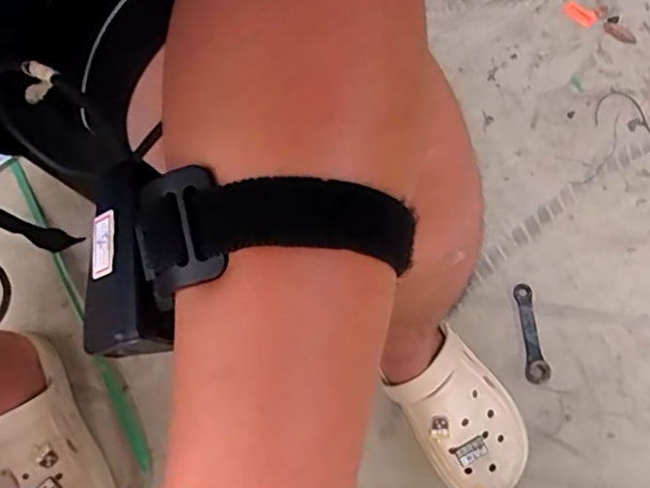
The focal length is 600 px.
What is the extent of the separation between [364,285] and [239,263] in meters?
0.040

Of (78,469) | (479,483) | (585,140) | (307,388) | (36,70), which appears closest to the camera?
(307,388)

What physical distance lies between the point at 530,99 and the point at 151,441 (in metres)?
0.671

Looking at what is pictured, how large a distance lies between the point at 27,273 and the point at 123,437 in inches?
9.77

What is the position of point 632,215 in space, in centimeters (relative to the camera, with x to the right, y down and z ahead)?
(41.2, -3.9, 75.8)

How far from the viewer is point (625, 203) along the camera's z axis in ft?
2.509

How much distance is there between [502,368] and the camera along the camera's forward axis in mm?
735

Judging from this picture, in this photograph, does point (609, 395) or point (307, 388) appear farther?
point (609, 395)

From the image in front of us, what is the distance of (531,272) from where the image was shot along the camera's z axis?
757 millimetres

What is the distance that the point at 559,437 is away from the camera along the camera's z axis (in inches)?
27.39

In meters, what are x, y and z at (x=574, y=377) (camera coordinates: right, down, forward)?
(0.309, 0.165, 0.712)

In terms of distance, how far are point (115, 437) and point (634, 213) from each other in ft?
2.363

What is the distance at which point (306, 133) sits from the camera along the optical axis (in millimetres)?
180

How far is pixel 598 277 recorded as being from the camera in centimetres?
74.2

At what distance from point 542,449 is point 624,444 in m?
0.100

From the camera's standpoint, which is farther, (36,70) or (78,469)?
(78,469)

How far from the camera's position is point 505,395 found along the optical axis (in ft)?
2.262

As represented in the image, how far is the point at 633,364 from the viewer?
2.313 ft

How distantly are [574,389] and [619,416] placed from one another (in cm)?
6.2

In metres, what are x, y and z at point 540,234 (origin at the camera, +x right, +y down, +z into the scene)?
(0.289, -0.013, 0.771)

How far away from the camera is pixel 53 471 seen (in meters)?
0.699

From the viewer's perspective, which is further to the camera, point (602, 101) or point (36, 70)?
point (602, 101)

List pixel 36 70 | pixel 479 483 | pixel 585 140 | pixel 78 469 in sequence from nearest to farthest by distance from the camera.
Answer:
pixel 36 70 → pixel 479 483 → pixel 78 469 → pixel 585 140
